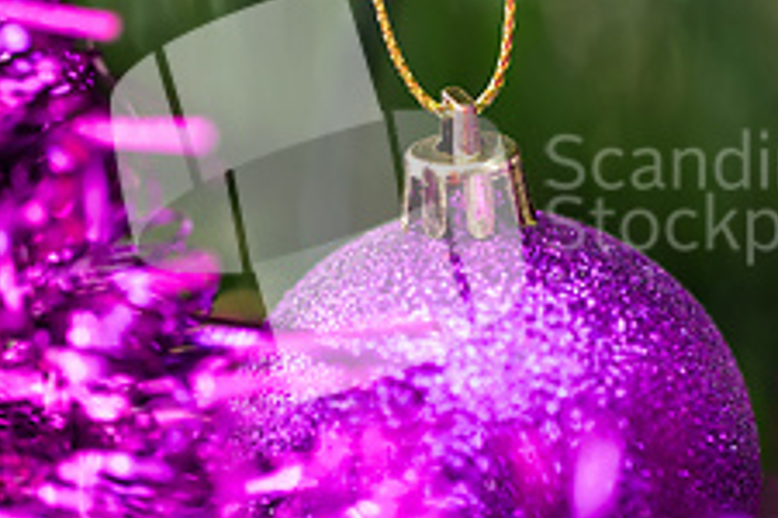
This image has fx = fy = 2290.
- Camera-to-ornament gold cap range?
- 26.8 cm.
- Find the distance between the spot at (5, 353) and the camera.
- 27.8 cm.
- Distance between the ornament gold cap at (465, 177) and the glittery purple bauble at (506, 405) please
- 2.8 cm.
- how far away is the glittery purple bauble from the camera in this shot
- 25.7 cm.
